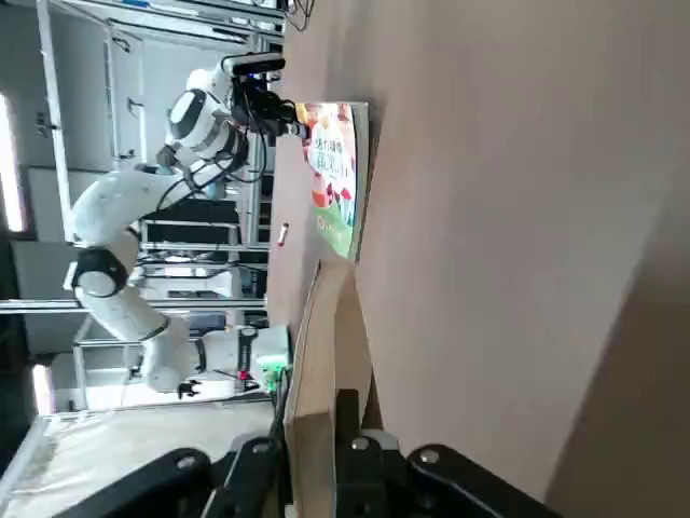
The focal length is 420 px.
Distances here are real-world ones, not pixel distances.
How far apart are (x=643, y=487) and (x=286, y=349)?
1.03m

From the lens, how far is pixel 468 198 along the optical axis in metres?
0.36

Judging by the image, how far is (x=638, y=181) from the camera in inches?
8.46

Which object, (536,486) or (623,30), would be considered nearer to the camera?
(623,30)

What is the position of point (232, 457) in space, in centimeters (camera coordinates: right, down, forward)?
(-3.1, 5.3, 11.2)

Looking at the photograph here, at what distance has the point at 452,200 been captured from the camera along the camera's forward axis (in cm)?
39.2

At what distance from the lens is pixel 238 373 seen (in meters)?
1.19

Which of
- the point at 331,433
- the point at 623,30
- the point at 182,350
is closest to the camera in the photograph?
the point at 331,433

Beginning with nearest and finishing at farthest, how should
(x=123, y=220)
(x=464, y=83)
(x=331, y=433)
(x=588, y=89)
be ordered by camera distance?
(x=331, y=433)
(x=588, y=89)
(x=464, y=83)
(x=123, y=220)

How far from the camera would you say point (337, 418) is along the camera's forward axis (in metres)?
0.12

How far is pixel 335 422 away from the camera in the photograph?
0.400 feet

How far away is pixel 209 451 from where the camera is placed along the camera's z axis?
1.85m

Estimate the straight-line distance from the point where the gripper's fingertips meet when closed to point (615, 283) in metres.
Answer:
0.18

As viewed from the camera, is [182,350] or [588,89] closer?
[588,89]

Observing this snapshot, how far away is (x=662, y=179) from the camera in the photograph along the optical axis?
0.665 feet

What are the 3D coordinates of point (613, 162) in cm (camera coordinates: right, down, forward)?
(14.8, -5.4, 22.9)

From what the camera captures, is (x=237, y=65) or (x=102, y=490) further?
(x=237, y=65)

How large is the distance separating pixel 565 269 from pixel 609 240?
36 millimetres

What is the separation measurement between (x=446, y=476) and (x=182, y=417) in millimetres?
2184

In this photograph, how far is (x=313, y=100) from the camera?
3.409 feet

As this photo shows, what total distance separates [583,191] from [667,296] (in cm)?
7.7

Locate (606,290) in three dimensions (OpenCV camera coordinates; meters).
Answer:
(0.145, 0.017, 0.231)

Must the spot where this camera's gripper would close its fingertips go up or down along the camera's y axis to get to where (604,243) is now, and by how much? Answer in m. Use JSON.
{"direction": "up", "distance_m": 0.064}

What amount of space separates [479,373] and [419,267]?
141 mm

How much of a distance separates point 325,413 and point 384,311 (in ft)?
1.39

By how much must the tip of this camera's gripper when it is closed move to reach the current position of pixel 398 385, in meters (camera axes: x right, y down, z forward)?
(0.070, 0.094, 0.340)

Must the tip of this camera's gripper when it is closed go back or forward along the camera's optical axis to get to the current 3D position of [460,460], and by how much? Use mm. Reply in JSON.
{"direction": "back", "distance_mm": 54}
